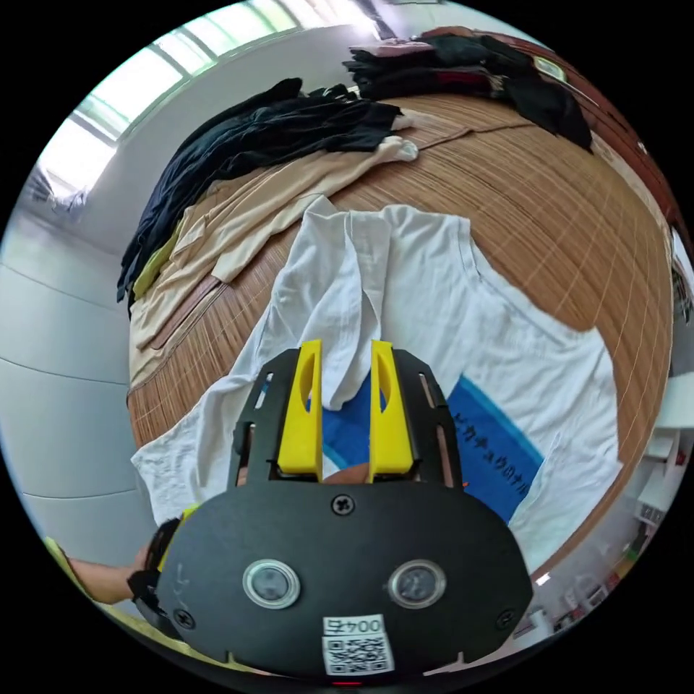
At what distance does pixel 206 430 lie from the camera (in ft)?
0.934

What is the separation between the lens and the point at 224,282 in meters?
0.354

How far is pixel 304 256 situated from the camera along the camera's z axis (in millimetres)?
286

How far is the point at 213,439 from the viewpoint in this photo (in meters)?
0.285

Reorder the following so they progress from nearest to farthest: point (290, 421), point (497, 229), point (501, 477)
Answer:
1. point (290, 421)
2. point (501, 477)
3. point (497, 229)

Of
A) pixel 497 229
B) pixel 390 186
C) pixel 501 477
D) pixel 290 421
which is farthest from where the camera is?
pixel 390 186

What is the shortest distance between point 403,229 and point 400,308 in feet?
0.421

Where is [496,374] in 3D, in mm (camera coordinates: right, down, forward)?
(186, 28, 215)

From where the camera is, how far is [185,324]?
14.40 inches

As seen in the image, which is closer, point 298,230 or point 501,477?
point 501,477

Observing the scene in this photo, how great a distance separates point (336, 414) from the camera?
10.05 inches

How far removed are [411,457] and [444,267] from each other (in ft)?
0.883

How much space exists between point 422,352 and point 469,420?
105 millimetres

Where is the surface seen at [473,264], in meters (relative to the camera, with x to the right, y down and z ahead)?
(0.175, -0.125, 0.238)

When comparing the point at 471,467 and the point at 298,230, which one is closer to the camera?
the point at 471,467

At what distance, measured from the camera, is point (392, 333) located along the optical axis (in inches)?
9.91

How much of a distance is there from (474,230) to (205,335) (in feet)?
1.700

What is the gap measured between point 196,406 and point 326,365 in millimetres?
285

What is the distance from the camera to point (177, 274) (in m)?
0.376

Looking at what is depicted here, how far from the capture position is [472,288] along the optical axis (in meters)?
0.236

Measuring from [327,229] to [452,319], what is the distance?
0.231 meters

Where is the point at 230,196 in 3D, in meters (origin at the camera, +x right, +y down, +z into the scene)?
(-0.268, -0.349, 0.324)
